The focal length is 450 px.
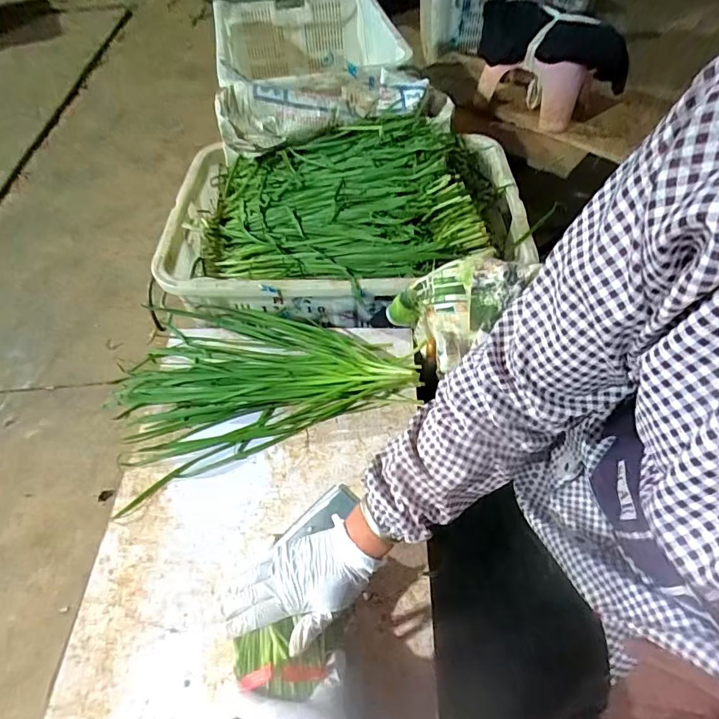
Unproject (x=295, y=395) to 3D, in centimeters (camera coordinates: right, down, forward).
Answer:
(-9.1, 5.1, 65.2)

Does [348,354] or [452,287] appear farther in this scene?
[348,354]

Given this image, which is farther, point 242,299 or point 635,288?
point 242,299

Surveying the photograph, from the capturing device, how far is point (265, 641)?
0.46 metres

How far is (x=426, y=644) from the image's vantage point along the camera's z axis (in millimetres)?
499

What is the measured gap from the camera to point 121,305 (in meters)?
1.16

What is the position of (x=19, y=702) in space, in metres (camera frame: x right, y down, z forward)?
(-0.551, 0.556, 0.737)

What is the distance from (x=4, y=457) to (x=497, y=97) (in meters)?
1.63

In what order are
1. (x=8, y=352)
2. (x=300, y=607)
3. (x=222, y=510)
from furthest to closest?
(x=8, y=352), (x=222, y=510), (x=300, y=607)

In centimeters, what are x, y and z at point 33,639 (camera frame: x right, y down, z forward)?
(-56.5, 48.5, 78.5)

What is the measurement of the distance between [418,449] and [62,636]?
2.517ft

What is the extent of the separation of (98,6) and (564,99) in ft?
5.02

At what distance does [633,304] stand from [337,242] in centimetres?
57.8

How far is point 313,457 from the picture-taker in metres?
0.63

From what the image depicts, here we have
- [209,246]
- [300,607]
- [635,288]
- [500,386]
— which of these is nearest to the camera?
[635,288]

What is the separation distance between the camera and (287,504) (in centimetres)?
59.1

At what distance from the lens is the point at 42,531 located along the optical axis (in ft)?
2.90

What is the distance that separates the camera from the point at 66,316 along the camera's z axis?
115.9 cm

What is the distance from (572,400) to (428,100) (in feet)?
3.04

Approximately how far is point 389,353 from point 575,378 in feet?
1.28

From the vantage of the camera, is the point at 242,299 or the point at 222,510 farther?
the point at 242,299

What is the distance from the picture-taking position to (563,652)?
0.68m

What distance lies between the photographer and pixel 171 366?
71.1cm
